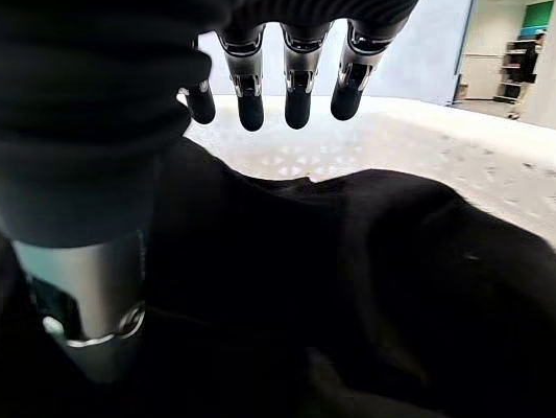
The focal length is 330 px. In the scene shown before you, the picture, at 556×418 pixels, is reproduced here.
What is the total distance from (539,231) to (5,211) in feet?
0.640

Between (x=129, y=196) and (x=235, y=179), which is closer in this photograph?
(x=129, y=196)

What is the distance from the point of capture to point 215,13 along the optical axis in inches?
2.08

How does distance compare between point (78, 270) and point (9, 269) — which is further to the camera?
point (9, 269)

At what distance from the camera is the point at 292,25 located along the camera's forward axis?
8.1cm

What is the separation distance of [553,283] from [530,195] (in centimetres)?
7.4

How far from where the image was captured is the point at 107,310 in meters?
0.067

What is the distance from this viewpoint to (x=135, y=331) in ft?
0.250

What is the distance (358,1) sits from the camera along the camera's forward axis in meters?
0.074

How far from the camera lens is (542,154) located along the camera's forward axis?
0.166 m

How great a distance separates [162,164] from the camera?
4.98 inches

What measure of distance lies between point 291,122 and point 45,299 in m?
0.120

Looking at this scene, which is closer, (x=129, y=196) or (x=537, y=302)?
(x=129, y=196)

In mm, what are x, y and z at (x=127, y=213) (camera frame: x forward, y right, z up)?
(59, -27, -1)

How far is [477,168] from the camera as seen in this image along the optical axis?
19.1 cm

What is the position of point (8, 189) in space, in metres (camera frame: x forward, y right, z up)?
(0.049, -0.040, 0.003)

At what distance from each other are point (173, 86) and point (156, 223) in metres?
0.072
